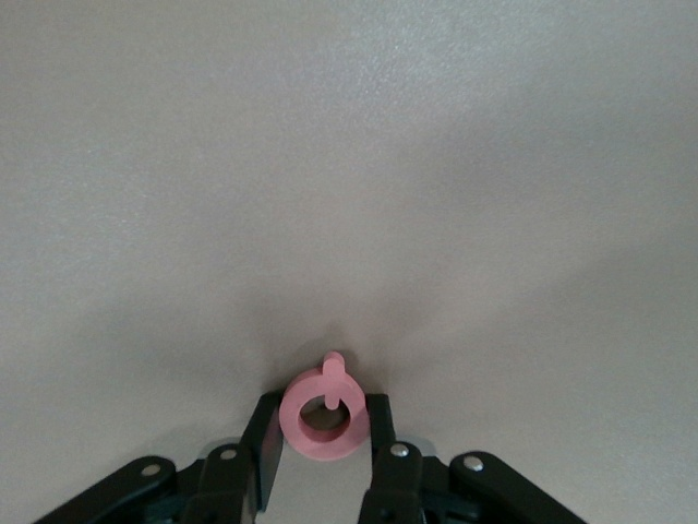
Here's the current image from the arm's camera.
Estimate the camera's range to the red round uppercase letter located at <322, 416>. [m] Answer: 0.160 m.
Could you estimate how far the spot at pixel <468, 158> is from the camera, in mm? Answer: 147 mm.
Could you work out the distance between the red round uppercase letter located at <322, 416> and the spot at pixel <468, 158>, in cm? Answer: 10.9 cm.
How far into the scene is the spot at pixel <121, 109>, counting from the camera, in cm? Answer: 14.3 cm.
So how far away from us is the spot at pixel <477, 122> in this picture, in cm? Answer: 14.5 cm.
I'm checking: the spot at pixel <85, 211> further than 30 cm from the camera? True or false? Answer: False.
